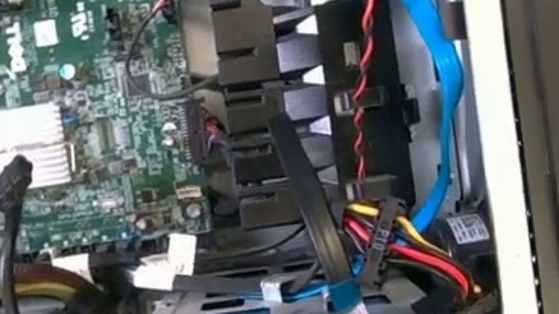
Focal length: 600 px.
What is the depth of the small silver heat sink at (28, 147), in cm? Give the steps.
True size ≈ 4.4 cm
Edge pixels: (22, 108), (35, 187)
Size in pixels = sqrt((35 - 22)^2 + (187 - 108)^2) = 80 px
Depth = focal length * true size / size in pixels = 600 * 4.4 / 80 = 33.0 cm
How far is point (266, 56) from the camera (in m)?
0.25
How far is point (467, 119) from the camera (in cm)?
20.0
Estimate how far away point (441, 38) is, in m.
0.18
